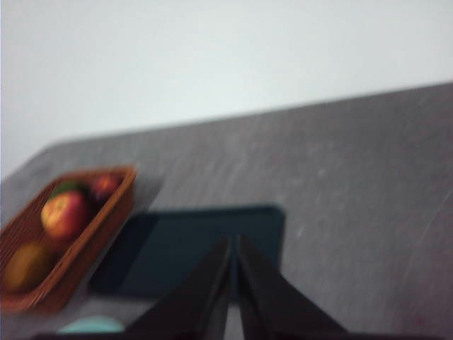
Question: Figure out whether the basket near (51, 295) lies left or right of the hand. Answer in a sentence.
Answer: The basket near (51, 295) lies to the gripper's left.

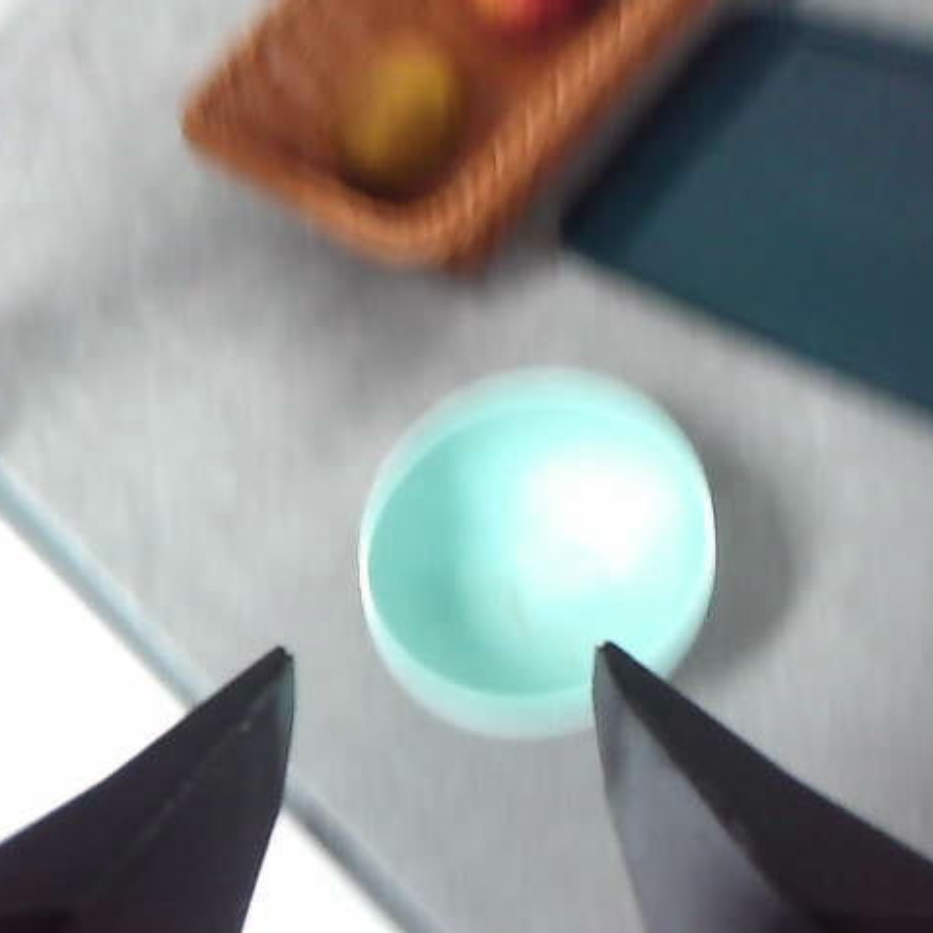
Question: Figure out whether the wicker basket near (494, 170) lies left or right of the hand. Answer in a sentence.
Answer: The wicker basket near (494, 170) lies to the gripper's right.

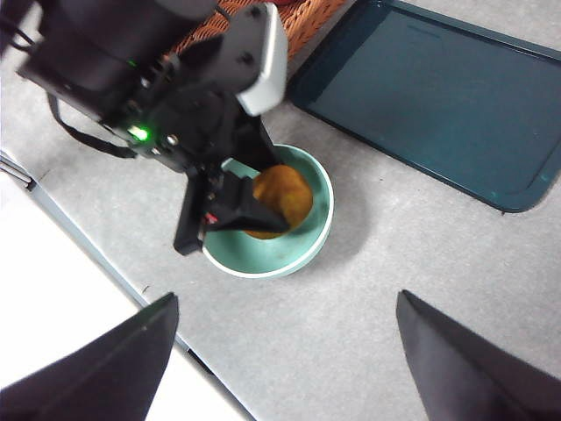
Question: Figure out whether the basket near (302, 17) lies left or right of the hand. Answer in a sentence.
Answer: The basket near (302, 17) lies to the gripper's right.

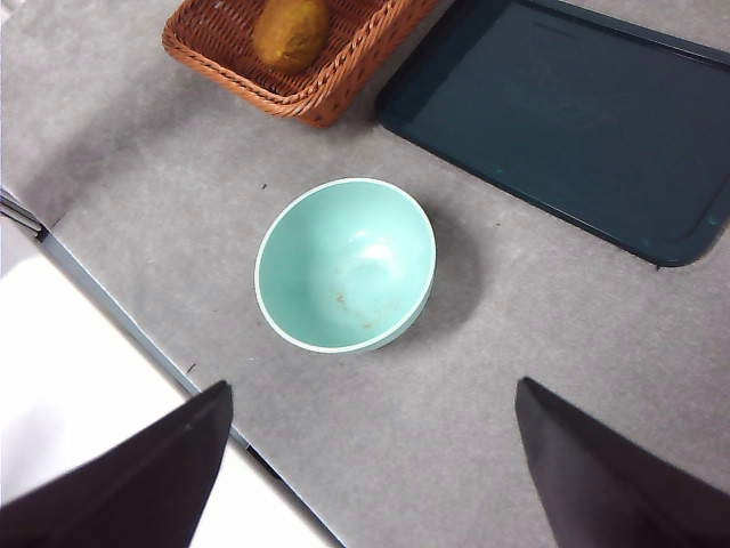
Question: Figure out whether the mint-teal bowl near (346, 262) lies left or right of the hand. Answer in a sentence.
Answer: The mint-teal bowl near (346, 262) lies to the gripper's left.

